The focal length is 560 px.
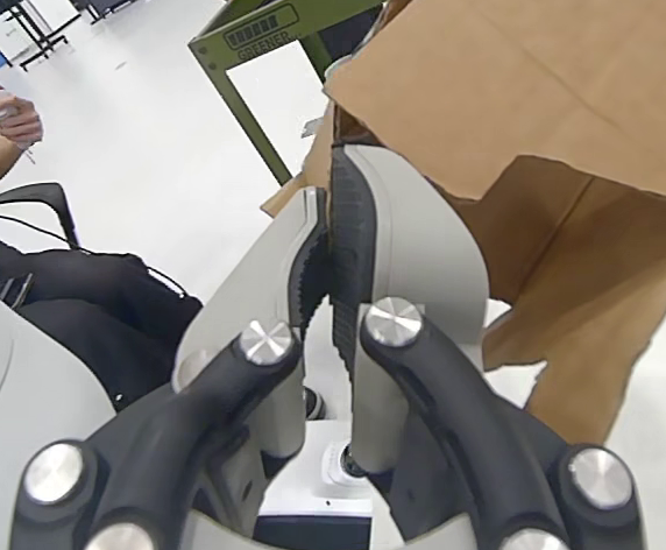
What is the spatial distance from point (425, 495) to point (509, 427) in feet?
0.055

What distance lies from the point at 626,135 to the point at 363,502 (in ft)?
2.020

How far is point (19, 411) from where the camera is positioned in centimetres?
32.0

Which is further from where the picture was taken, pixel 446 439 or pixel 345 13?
pixel 345 13

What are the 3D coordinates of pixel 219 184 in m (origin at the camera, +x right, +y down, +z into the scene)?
(-0.475, -0.333, 2.162)

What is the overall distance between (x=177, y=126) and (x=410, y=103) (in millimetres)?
2869

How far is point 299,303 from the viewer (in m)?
0.100

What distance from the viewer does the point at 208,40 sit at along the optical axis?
69.5 cm

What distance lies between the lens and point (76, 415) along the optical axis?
0.366 meters

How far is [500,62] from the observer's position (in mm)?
118

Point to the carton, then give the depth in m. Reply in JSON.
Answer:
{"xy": [601, 39], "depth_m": 0.120}

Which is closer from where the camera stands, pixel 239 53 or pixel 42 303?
pixel 239 53

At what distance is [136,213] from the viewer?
7.568 ft

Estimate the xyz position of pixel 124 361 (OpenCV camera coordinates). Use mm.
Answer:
(-349, 144, 931)

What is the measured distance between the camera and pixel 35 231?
3.631 feet

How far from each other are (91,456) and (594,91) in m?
0.115

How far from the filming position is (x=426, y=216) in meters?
0.099

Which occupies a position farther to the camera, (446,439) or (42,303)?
(42,303)
